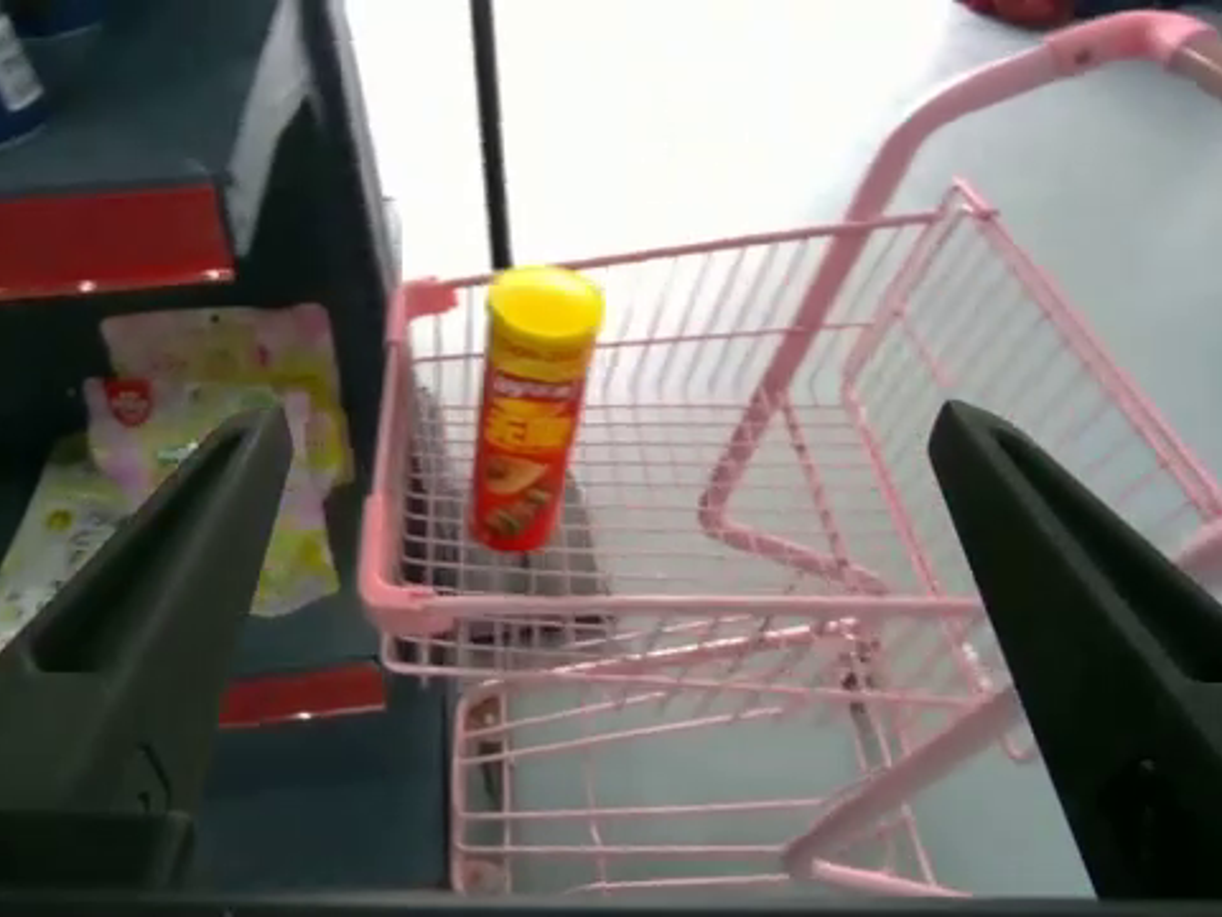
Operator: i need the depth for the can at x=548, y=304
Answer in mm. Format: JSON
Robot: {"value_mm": 485}
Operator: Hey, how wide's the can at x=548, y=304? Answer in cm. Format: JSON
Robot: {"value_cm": 6.1}
